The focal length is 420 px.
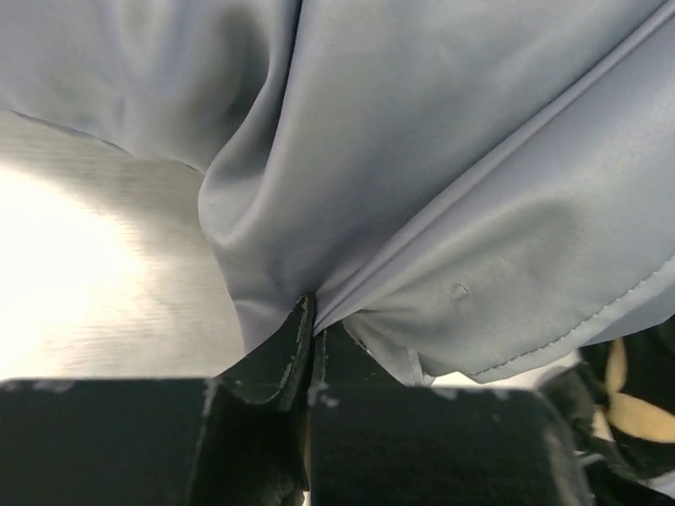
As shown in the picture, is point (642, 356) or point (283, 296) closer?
point (283, 296)

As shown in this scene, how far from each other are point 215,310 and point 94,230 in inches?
3.60

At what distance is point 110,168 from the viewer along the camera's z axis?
0.26 metres

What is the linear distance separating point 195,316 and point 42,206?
0.11 m

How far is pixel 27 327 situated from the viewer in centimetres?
23.9

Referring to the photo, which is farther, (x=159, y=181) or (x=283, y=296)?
(x=159, y=181)

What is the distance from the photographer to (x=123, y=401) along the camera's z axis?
33 mm

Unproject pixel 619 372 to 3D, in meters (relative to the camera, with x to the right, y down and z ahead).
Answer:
(0.281, 0.114, 0.405)

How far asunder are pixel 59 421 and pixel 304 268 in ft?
0.37

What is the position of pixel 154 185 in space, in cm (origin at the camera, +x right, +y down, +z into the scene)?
(-12.0, -4.8, 27.5)

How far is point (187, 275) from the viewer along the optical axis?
0.920ft

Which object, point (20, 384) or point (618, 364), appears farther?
point (618, 364)

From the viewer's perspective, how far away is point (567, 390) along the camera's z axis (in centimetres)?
40.4

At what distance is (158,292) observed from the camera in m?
0.27

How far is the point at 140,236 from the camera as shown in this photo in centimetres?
26.9

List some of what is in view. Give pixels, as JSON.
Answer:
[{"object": "pillowcase", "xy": [443, 158]}]

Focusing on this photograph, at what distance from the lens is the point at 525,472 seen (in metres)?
0.03

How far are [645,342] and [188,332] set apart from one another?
40.9 centimetres
